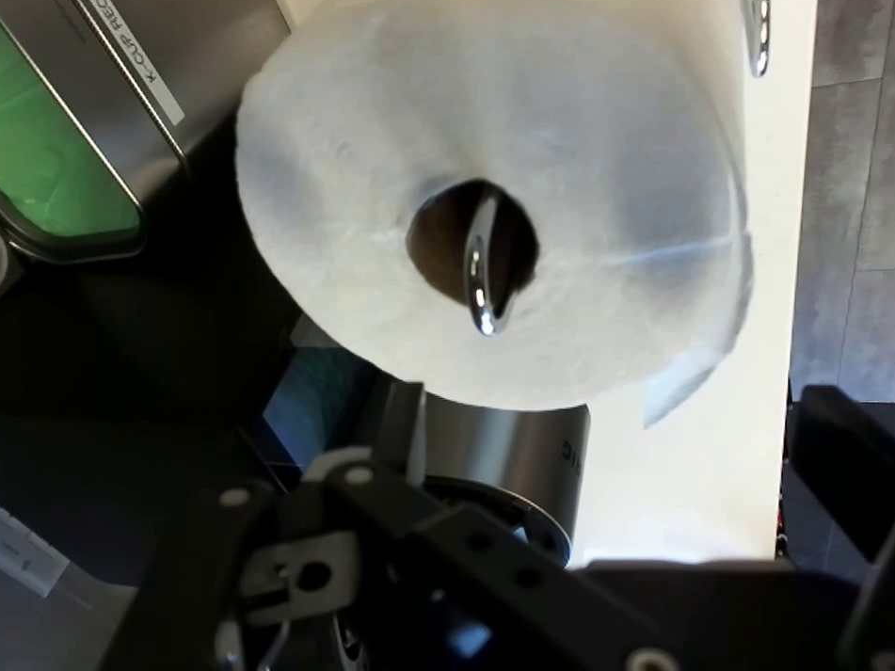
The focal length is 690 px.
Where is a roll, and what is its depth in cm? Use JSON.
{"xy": [550, 98], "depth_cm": 16.0}
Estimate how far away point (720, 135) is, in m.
0.157
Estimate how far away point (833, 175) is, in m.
1.446
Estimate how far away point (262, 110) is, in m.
0.184
